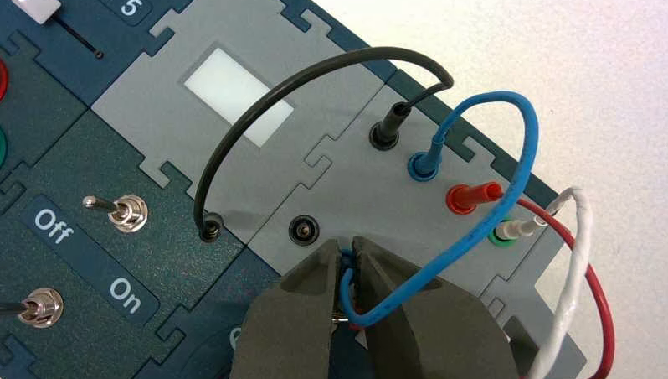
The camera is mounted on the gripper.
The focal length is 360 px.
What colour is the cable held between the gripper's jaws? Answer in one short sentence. The cable between the jaws is blue.
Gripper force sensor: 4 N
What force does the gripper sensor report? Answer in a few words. 4 N
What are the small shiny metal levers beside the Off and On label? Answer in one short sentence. They are toggle switches.
Distance of point <413, 355> from the lens? A rough figure will do. It's 0.07 m away.
Point <7, 201> is how far from the camera? A rough figure will do. It's roughly 0.15 m from the lens.
From the camera, how far is the spot seen at <225, 189>? A rough figure will do. It's about 0.16 m away.
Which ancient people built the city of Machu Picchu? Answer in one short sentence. The Inca built Machu Picchu.
am i right that point <198, 46> is further from camera than point <486, 128> nope
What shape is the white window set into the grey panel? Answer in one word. Rectangle
